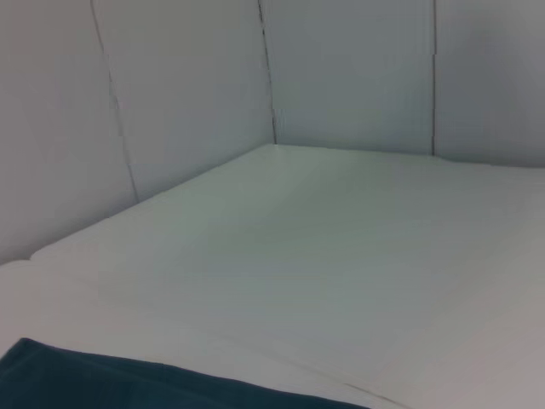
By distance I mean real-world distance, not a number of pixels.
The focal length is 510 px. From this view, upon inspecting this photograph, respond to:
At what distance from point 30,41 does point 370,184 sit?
1.846 feet

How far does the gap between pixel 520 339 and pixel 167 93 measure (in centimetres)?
73.0

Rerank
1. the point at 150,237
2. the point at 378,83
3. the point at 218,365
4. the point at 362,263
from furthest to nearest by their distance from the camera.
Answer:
the point at 378,83
the point at 150,237
the point at 362,263
the point at 218,365

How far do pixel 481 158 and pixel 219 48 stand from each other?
54.1 cm

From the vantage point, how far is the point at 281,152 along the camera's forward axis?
3.695ft

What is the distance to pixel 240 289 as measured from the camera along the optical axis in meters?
0.59

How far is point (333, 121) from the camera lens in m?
1.08

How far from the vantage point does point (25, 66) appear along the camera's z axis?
29.73 inches

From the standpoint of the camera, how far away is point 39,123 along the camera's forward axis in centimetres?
78.7

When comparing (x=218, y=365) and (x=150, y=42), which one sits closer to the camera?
(x=218, y=365)

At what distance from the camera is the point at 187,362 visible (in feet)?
1.57

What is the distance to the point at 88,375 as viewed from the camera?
0.47 m

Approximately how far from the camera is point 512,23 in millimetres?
800

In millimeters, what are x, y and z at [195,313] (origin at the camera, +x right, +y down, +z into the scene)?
(-89, 116, 557)

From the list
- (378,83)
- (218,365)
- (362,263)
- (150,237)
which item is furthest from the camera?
(378,83)

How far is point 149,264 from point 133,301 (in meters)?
0.09

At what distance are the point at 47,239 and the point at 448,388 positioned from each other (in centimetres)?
66.1

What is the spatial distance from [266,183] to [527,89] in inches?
17.83

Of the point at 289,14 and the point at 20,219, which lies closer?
the point at 20,219

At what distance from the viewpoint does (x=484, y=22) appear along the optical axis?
0.82 meters

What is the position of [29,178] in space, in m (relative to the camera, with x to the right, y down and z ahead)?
(-0.377, -0.042, 0.790)

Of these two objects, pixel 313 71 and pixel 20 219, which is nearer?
pixel 20 219

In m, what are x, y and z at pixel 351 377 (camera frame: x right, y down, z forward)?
(0.061, 0.142, 0.430)
